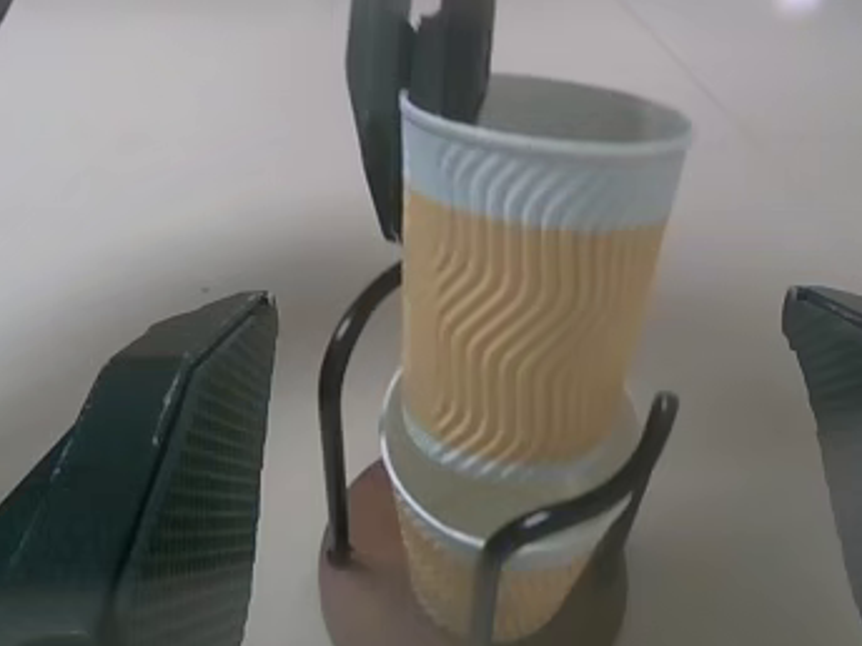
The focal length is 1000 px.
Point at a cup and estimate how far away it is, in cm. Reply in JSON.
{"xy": [537, 206], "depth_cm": 20.1}
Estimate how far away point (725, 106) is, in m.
0.52
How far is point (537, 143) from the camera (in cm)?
19.3
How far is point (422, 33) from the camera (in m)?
0.23
